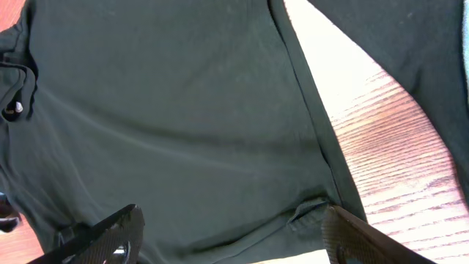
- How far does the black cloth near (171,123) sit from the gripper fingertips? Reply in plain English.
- The separation between the fingertips and the black cloth near (171,123) measures 20.2 centimeters.
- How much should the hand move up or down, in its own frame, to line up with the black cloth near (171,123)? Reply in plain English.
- The up/down move of the end effector in its own frame that lines it up with the black cloth near (171,123) is 3.7 centimeters down.
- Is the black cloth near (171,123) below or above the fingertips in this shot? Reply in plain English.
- The black cloth near (171,123) appears above the fingertips in the shot.
